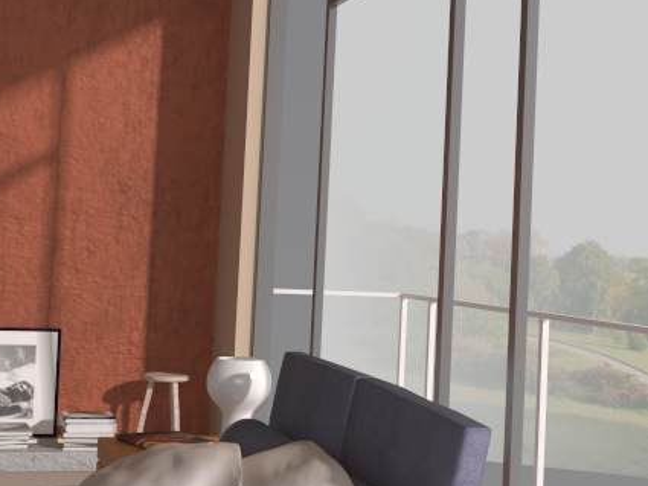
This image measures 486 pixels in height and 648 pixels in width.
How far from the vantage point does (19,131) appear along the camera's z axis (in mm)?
7147

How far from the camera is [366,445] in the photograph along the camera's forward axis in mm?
3501

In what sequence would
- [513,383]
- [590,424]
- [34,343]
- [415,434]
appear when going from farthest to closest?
[590,424]
[34,343]
[513,383]
[415,434]

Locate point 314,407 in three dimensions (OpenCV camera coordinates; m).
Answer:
(-0.02, 0.48, 4.03)

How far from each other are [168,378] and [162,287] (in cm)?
57

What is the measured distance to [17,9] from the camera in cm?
714

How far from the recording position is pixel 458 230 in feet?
79.4

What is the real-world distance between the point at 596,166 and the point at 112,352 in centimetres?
1702

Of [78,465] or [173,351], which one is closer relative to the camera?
[78,465]

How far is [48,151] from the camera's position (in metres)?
7.18

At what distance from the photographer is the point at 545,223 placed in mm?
23524

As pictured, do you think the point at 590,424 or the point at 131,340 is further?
the point at 590,424

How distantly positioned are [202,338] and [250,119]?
1293 millimetres

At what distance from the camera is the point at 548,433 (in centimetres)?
2344

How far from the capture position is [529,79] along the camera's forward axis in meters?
3.81

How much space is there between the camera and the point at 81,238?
7237 mm

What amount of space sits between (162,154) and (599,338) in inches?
663

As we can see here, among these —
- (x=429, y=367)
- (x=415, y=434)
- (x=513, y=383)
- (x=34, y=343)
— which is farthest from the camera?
(x=34, y=343)

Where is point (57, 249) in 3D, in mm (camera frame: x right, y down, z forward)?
(-1391, 27, 7203)

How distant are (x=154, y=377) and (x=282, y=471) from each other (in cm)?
380

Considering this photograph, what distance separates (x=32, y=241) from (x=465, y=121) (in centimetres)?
1762

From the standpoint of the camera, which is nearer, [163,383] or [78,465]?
[78,465]

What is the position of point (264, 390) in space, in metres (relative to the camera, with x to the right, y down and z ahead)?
(-0.20, 0.51, 4.73)
